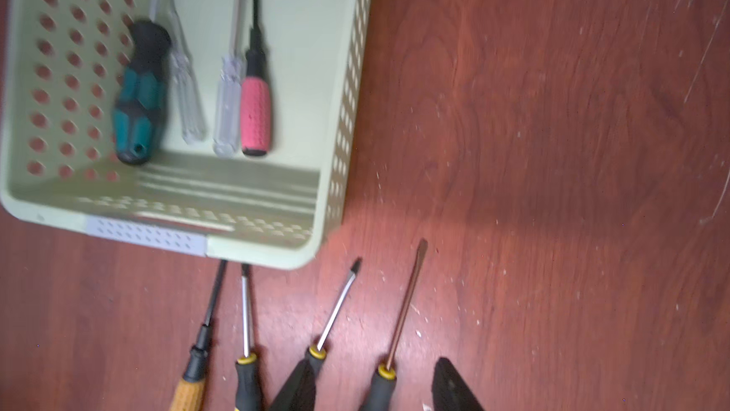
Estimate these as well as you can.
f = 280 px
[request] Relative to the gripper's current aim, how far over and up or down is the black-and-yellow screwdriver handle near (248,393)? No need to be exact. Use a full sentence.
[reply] The lateral and vertical move bringing the gripper in line with the black-and-yellow screwdriver handle near (248,393) is 11 cm to the left and 13 cm down.
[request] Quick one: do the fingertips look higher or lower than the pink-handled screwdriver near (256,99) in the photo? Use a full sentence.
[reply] In the photo, the fingertips appear lower than the pink-handled screwdriver near (256,99).
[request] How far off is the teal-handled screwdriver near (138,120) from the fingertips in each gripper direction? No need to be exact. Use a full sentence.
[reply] The TCP reaches the teal-handled screwdriver near (138,120) after a tool-frame translation of 19 cm to the left, 5 cm up and 17 cm forward.
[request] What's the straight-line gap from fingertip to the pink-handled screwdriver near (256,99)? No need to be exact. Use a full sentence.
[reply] The Euclidean distance from the gripper fingertips to the pink-handled screwdriver near (256,99) is 21 cm.
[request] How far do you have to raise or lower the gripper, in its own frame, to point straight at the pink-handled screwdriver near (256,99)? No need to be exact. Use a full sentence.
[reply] In gripper coordinates, the vertical correction needed to align with the pink-handled screwdriver near (256,99) is 7 cm up.
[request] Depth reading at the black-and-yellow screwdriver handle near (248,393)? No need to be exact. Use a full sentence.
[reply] The black-and-yellow screwdriver handle near (248,393) lies at roughly 23 cm from the camera.
